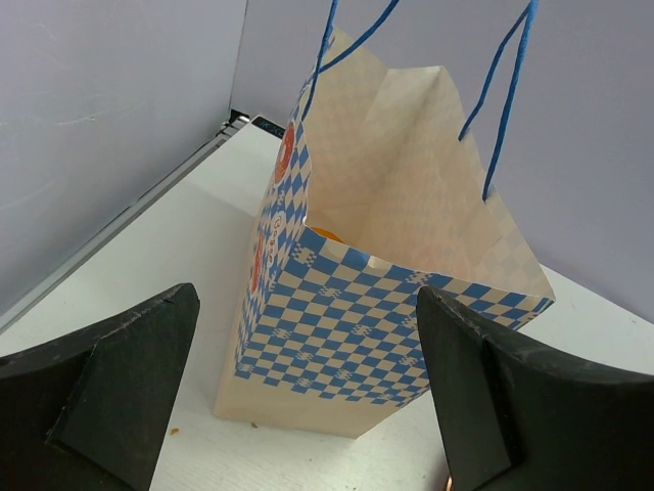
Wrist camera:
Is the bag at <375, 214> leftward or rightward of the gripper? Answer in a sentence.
Relative to the gripper, the bag at <375, 214> is on the right.
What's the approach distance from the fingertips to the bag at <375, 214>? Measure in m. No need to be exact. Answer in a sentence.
Along the tool axis, the bag at <375, 214> sits beyond the tool tip by 0.27 metres.
